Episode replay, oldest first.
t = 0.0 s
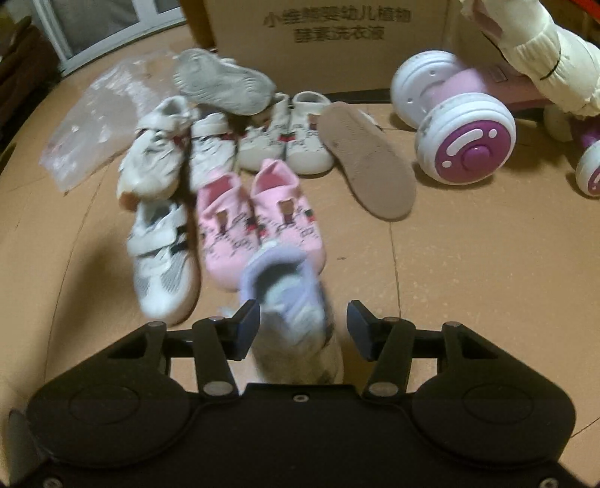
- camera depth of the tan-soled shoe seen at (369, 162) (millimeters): 300
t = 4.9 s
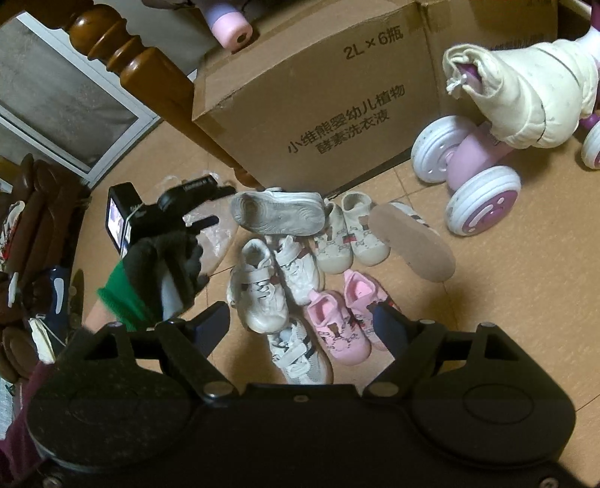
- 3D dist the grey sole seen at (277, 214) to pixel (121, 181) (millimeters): 1197
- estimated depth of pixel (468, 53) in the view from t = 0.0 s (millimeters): 302
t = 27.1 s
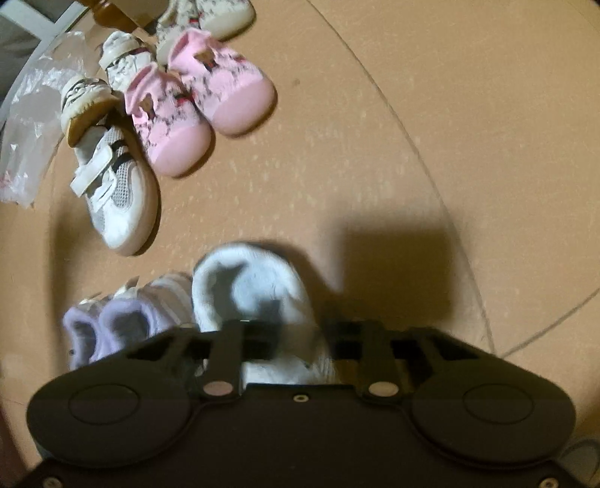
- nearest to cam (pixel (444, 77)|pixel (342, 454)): pixel (342, 454)
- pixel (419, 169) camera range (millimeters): 182
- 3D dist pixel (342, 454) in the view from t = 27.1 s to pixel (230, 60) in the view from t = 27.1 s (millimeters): 257
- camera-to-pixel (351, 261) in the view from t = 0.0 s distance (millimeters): 300
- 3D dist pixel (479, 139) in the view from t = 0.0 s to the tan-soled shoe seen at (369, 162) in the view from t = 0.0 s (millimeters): 131
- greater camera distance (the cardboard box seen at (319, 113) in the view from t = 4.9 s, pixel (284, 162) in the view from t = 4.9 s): pixel (284, 162) in the view from t = 4.9 s
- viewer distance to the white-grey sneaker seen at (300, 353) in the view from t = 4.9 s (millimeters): 424
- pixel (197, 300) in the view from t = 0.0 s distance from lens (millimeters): 294
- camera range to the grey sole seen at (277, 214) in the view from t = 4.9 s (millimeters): 471
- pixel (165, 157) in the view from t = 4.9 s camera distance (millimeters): 1021
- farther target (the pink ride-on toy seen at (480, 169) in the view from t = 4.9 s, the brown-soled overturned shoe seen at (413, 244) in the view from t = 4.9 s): brown-soled overturned shoe
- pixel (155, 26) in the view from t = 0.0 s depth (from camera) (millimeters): 930
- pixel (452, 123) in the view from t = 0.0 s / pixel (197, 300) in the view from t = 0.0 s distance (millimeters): 336
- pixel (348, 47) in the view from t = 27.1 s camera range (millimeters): 212
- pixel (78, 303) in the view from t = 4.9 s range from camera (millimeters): 992
